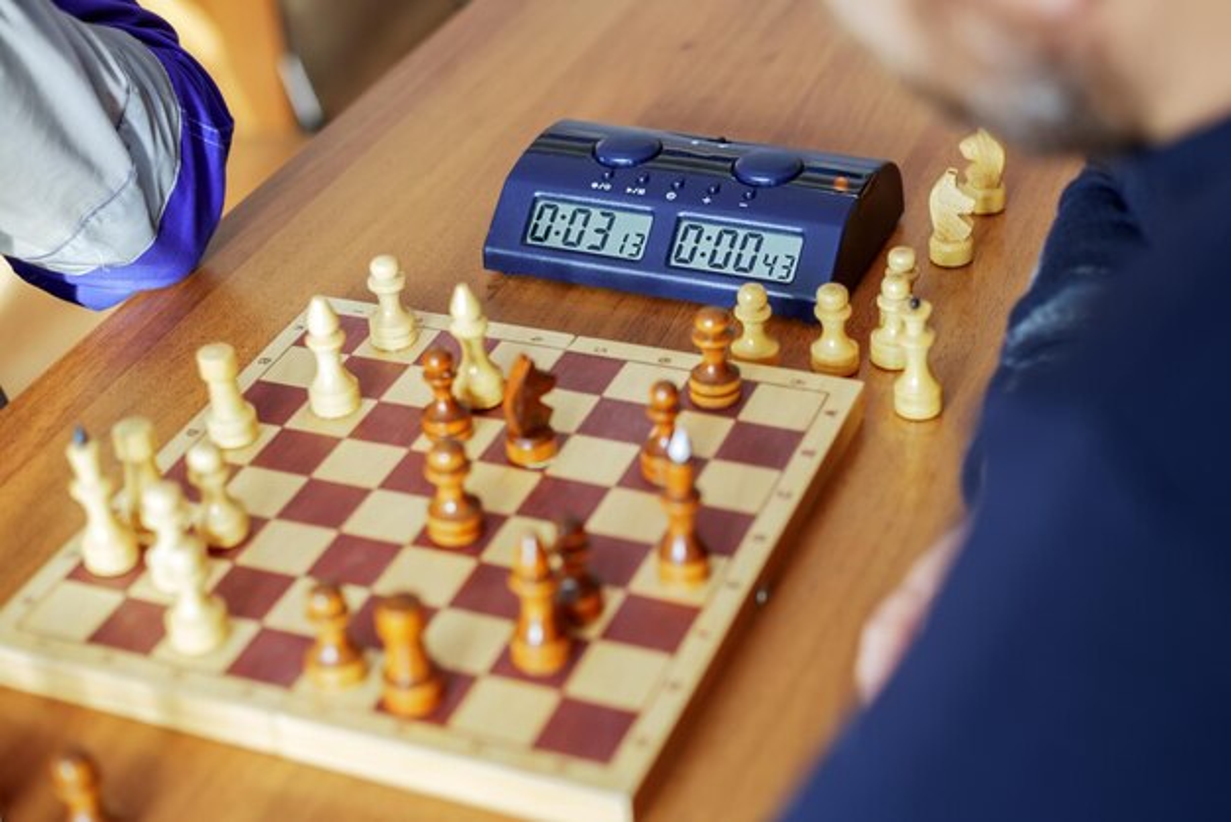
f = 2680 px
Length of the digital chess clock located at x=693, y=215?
Approx. 18.0 cm

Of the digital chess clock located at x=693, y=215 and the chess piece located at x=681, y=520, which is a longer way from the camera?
The digital chess clock

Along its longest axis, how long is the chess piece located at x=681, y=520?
Approx. 5.9 cm

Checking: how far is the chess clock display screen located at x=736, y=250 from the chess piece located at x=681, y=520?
Approx. 22.0 cm

